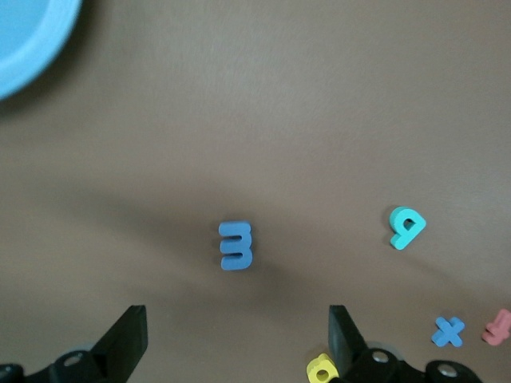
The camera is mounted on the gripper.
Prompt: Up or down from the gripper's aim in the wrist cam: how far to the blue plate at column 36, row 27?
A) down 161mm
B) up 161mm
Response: B)

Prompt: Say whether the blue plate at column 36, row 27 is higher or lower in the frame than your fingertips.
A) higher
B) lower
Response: A)

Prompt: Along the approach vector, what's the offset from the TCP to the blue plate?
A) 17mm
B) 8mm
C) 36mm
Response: C)

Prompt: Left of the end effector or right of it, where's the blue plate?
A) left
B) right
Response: A)

